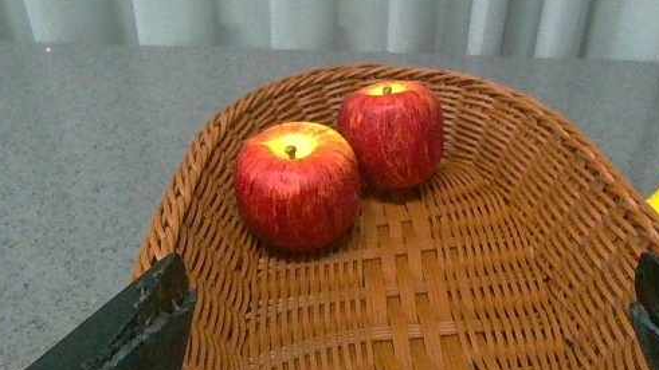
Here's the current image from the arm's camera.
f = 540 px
**Question:** Is the apple basket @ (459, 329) leftwards compared to the claw?
**Answer:** No.

**Question:** Where along the depth axis is the apple basket, counting from the camera (m)? Number only.
**Answer:** 0.265

